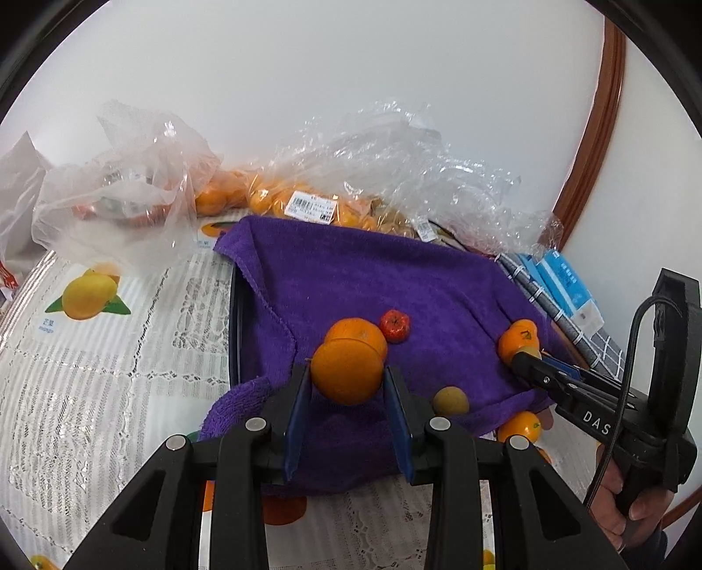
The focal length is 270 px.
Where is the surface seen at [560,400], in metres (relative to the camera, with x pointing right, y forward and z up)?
(0.131, 0.119, -0.059)

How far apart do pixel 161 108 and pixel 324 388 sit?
42.9 centimetres

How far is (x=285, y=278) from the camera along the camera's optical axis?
0.224 m

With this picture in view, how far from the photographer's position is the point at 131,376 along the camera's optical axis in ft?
0.394

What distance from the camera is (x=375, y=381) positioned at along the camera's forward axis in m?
0.114

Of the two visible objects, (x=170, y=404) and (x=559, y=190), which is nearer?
(x=170, y=404)

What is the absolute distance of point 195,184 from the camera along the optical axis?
22.3 centimetres

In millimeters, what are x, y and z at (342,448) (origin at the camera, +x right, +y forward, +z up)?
(-2, 102, -60)

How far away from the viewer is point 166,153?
141 mm

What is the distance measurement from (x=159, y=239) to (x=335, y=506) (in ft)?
0.877

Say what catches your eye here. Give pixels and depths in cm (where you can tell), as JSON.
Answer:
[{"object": "purple towel", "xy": [373, 280], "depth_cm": 26.5}, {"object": "orange", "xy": [520, 426], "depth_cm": 14.4}, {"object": "fruit-print tablecloth", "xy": [110, 350]}]

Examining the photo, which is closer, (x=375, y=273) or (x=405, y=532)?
(x=405, y=532)

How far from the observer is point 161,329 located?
0.152 meters

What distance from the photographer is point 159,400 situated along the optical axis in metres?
0.118

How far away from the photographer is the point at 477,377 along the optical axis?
20.3 cm

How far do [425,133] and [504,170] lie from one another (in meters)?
0.212

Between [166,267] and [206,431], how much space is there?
16.5 cm

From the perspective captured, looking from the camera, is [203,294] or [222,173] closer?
[203,294]
